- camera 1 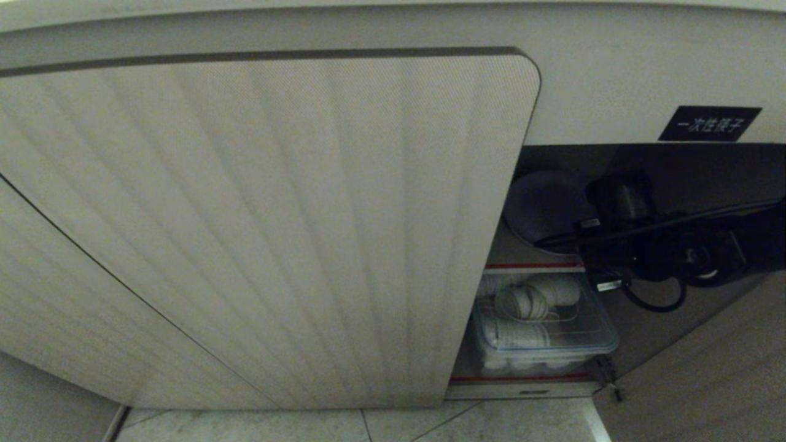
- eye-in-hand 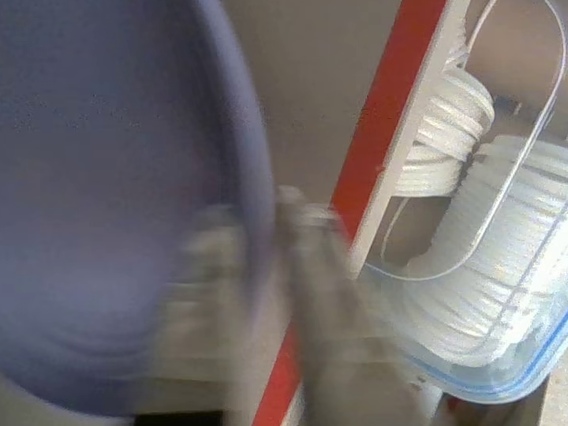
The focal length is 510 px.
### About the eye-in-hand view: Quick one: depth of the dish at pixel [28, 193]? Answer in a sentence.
The depth of the dish at pixel [28, 193] is 161 mm.

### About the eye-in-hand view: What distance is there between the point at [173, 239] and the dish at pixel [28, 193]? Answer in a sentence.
The distance from the point at [173, 239] to the dish at pixel [28, 193] is 56 mm.

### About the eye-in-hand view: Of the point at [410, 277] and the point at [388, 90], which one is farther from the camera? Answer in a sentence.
Given the point at [388, 90] and the point at [410, 277], the farther one from the lens is the point at [410, 277].

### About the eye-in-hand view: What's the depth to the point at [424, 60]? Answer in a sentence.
The point at [424, 60] lies at roughly 109 mm from the camera.

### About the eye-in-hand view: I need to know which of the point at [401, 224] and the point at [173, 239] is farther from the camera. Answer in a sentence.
Of the point at [401, 224] and the point at [173, 239], the one with the larger depth is the point at [401, 224].

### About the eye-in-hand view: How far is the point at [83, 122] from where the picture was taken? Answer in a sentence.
The distance from the camera to the point at [83, 122] is 146 mm.

